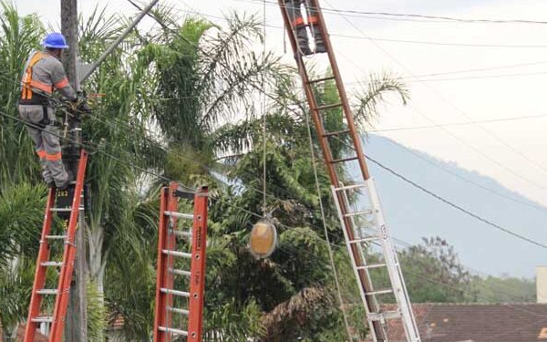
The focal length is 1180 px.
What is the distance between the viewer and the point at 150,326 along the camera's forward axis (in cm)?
2152

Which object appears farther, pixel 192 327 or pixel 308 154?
pixel 308 154

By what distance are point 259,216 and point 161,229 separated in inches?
496

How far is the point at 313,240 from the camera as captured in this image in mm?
25975

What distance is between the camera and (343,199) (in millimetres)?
18174

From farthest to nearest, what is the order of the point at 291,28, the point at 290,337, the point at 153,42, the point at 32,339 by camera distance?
the point at 290,337, the point at 153,42, the point at 291,28, the point at 32,339

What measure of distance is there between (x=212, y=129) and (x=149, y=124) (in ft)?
6.70

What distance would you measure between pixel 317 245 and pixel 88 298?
8.74 m

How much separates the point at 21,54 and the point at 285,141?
9.35m

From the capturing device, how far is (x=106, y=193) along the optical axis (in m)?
19.7

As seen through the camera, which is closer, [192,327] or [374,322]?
[192,327]

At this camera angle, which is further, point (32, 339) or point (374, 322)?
point (374, 322)

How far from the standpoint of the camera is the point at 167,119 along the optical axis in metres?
22.9

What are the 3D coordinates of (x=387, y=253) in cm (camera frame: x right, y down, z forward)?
(164, 119, 1691)

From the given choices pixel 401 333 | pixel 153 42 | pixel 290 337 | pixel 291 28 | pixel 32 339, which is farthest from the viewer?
pixel 401 333

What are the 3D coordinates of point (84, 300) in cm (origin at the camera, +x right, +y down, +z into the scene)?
(-253, 173, 1573)

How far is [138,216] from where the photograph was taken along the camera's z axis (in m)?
21.2

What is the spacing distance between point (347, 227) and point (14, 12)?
21.8 ft

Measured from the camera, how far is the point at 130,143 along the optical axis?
20430mm

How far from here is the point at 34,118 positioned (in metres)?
14.1

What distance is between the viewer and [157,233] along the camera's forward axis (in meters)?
21.4

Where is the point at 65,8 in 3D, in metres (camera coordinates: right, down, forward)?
(-2.83, -2.21, 16.06)

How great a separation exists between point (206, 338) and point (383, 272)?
41.6 m
